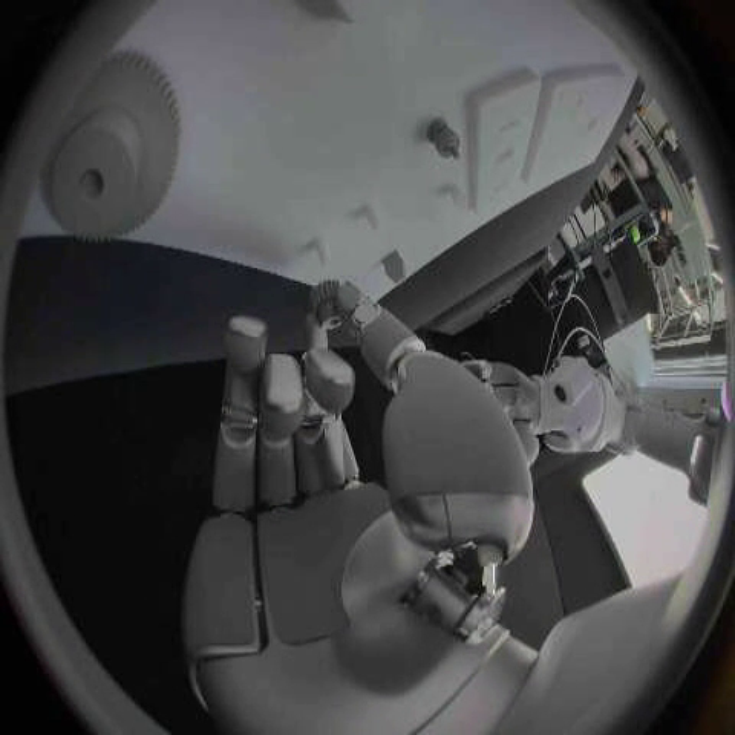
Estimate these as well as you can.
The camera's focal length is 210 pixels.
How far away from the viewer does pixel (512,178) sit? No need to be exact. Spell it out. Fourteen centimetres
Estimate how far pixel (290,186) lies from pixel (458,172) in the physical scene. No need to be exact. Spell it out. Thirteen centimetres
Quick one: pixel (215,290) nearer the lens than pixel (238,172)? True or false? False
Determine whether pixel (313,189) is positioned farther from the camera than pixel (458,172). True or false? False
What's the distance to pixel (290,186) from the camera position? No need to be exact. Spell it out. Nine centimetres
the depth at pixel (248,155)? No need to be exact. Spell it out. Seven centimetres
